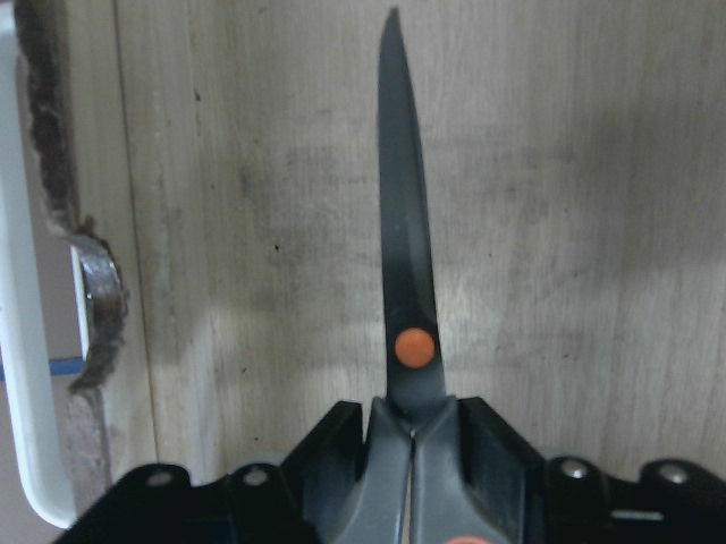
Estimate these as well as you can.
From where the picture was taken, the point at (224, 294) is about 0.195 meters away.
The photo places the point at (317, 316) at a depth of 0.199 meters.
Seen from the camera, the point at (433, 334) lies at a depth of 0.129 meters.
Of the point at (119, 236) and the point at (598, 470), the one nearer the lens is the point at (598, 470).
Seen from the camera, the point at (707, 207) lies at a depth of 0.195 meters.
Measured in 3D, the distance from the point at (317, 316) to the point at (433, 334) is 0.078 meters.
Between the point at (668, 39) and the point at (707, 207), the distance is 0.063 meters.
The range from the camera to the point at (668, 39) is 0.183 meters.
